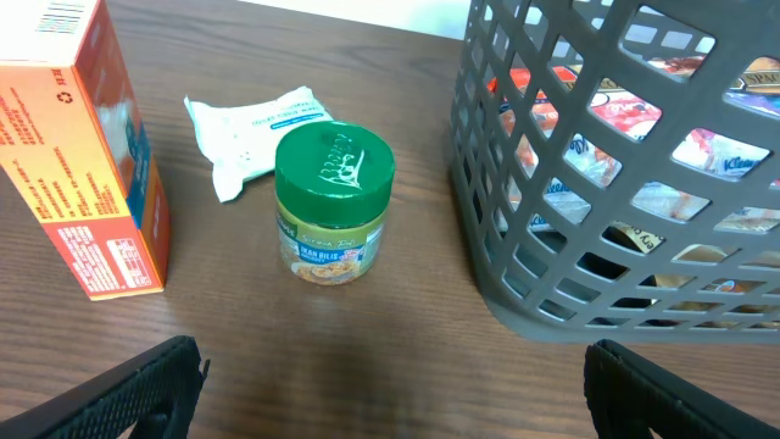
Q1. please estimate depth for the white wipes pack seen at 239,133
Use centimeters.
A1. 28.8

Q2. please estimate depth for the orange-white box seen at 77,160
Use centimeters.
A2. 16.0

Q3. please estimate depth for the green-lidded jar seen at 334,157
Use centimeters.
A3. 21.6

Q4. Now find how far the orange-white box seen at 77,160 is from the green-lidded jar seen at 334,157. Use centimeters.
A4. 11.2

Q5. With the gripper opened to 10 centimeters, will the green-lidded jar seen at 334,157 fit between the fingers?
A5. yes

